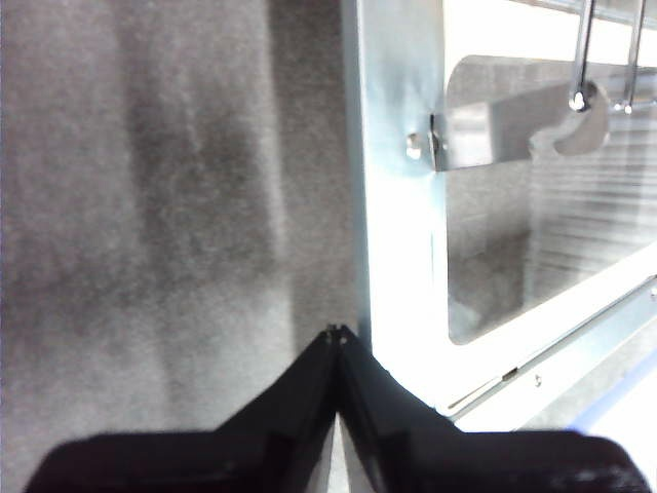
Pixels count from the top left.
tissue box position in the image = Not visible
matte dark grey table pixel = (134, 205)
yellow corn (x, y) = Not visible
